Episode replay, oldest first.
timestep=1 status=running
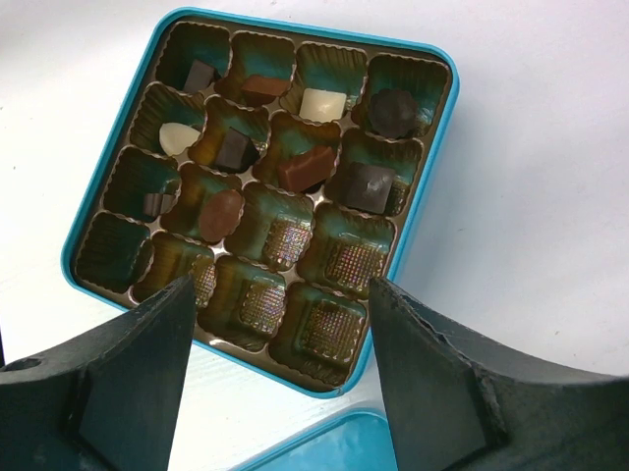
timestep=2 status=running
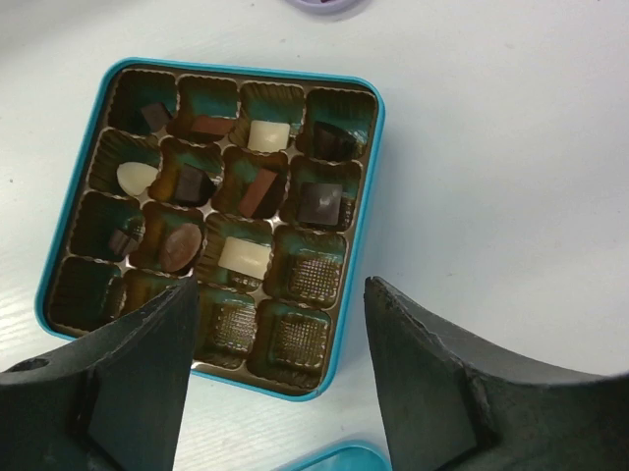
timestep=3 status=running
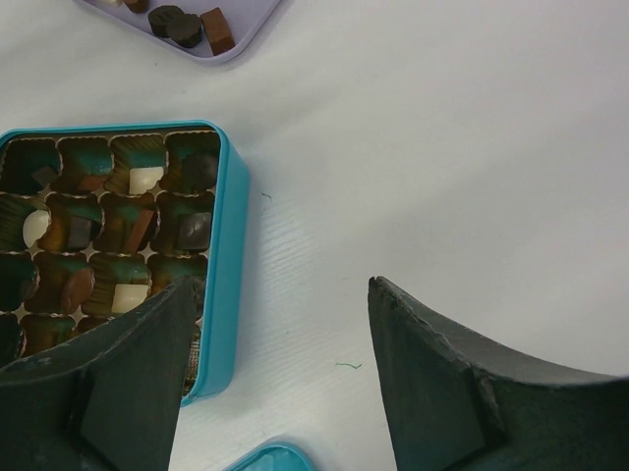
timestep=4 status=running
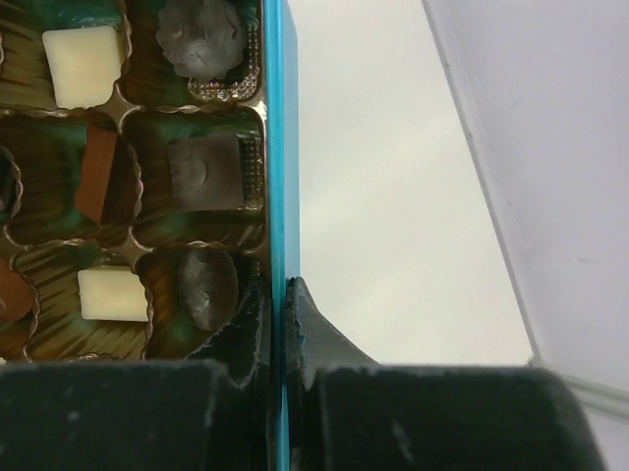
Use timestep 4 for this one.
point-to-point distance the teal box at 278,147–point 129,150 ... 6.5 centimetres
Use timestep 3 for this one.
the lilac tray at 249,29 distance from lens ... 35.7 centimetres
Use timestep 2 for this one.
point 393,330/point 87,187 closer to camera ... point 393,330
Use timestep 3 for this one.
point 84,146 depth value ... 30.0 centimetres
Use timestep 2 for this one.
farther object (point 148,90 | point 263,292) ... point 148,90
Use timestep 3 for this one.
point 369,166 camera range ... 32.1 centimetres
